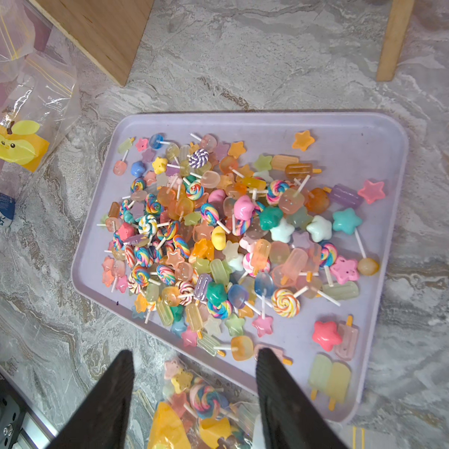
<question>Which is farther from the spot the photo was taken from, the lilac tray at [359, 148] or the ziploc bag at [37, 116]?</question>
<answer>ziploc bag</answer>
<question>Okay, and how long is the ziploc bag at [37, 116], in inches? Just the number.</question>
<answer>7.6</answer>
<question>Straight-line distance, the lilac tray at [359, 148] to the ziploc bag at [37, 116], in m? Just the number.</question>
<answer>0.483</answer>
